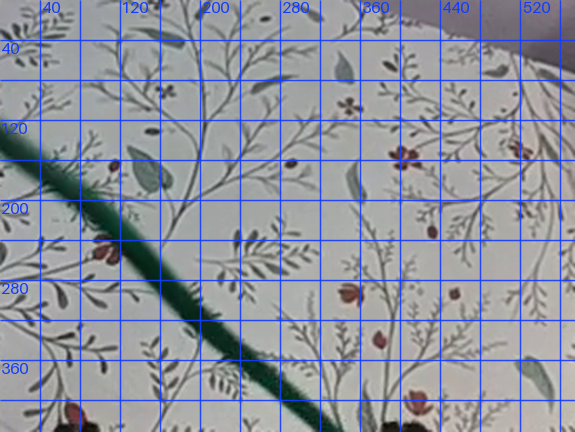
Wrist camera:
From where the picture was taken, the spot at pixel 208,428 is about 252 millimetres away.
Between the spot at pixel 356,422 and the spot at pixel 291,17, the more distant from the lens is the spot at pixel 291,17.
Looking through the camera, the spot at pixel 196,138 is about 353 millimetres away.
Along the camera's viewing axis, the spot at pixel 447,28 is 529 millimetres out.
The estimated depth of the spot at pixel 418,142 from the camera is 384 millimetres.
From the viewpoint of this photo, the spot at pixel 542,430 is 277 millimetres away.
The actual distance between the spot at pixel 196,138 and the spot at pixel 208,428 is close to 156 millimetres.
